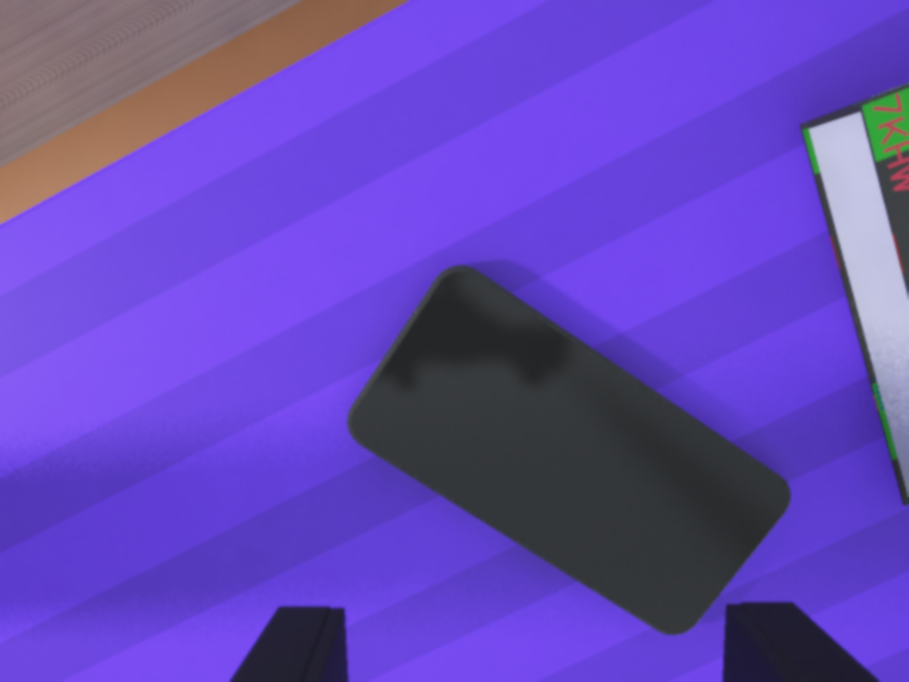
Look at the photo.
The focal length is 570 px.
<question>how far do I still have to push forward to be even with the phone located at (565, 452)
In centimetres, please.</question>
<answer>10.9 centimetres</answer>
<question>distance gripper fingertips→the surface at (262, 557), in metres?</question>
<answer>0.149 metres</answer>
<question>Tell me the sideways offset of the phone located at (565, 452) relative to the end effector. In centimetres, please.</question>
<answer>2.4 centimetres to the right</answer>
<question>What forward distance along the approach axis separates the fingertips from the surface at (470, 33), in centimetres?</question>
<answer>11.3 centimetres</answer>
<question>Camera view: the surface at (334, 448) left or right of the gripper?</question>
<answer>left</answer>
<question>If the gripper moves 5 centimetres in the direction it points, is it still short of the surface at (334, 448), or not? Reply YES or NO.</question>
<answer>YES</answer>
